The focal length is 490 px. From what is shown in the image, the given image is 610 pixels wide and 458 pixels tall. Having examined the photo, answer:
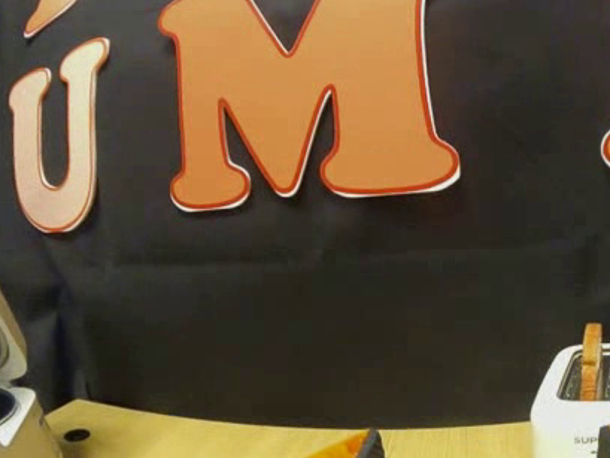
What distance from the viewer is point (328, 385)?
0.63m

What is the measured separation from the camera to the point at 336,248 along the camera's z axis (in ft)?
1.83

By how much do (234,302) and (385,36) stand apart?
1.357 feet

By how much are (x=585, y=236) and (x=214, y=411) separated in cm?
63.3

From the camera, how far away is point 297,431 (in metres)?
0.68

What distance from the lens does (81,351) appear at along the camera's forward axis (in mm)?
804

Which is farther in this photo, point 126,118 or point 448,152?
point 126,118

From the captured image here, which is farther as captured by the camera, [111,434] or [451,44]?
[111,434]

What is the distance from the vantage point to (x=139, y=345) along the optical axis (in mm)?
739

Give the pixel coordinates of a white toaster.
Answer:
[589, 424]

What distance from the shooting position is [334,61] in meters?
0.50

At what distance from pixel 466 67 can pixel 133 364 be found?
717 millimetres

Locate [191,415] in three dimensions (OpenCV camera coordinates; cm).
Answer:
(-21.9, 34.9, 75.7)

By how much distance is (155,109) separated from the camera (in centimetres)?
60.0

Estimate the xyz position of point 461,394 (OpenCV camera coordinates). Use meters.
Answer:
(0.191, 0.249, 0.569)

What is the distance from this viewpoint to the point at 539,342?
1.679 ft

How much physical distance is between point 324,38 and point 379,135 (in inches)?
5.56

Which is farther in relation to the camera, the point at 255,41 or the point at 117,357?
the point at 117,357
